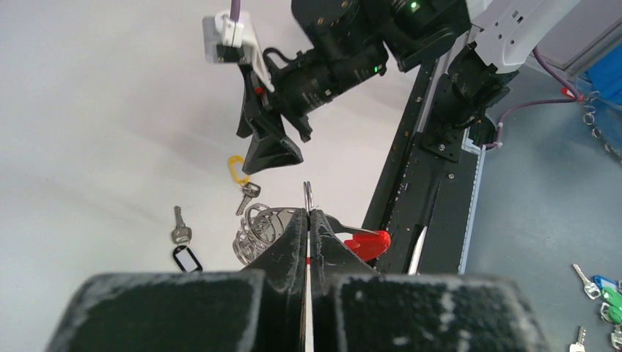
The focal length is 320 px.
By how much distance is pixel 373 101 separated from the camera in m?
0.581

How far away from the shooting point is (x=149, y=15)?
577 mm

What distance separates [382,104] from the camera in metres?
0.581

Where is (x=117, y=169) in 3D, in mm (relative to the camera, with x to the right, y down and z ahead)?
(-272, -12, 437)

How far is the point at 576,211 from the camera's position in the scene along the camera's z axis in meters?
0.544

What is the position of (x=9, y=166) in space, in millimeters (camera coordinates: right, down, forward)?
(-401, -14, 412)

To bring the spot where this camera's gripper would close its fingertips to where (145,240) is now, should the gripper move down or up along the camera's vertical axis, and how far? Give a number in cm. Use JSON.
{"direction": "down", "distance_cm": 6.3}

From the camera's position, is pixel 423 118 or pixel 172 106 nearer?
pixel 172 106

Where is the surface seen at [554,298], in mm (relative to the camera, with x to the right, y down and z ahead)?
(358, 179, 463)

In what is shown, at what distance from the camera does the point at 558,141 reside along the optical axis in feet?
2.014

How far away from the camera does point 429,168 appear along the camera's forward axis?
528 mm

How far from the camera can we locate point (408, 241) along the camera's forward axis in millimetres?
463

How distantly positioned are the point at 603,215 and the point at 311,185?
0.522 meters

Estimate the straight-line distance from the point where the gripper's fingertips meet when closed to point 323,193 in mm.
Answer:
329

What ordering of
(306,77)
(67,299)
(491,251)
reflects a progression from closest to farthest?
(306,77) → (67,299) → (491,251)

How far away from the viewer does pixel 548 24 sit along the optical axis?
1.260 feet

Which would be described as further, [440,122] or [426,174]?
[440,122]

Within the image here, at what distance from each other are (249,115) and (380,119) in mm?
321

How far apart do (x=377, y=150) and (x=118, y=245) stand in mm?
402

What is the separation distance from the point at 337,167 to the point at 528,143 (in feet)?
1.269

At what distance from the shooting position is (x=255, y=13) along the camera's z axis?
62.9 cm

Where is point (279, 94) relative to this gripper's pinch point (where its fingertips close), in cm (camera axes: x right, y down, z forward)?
(-3.2, -10.1, 16.7)

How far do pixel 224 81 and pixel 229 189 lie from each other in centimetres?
20.3

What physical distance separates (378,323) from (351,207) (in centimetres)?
44.9

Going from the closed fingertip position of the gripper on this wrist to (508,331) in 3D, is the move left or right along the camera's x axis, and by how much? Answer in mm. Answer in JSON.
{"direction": "right", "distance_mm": 21}

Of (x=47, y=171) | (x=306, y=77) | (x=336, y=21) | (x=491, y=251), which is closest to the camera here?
(x=336, y=21)

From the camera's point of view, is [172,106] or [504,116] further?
[504,116]
